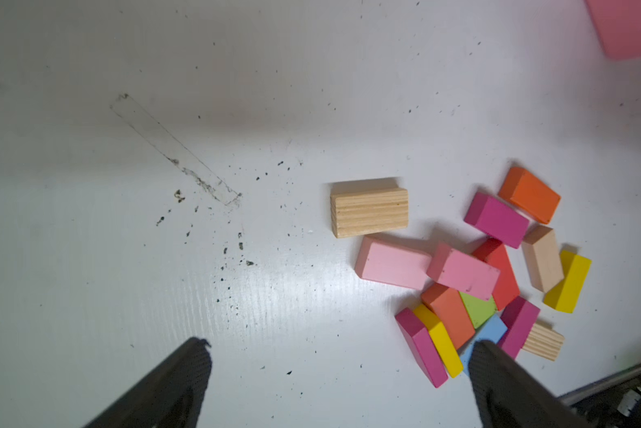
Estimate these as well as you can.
I'd like to know the distance between the yellow block at [438, 335] and the pale pink block at [390, 264]. Reply in plain English.
=> They're about 7.3 cm apart.
Can you estimate how wide the pale pink block at [390, 264] actually is? Reply in plain English.
=> 3.0 cm
How far does the wood block at [373, 211] extend at its longest? Reply in plain English.
=> My estimate is 6.1 cm.
I'm curious how wide the wood block at [373, 211] is. Reply in plain English.
=> Just about 3.0 cm.
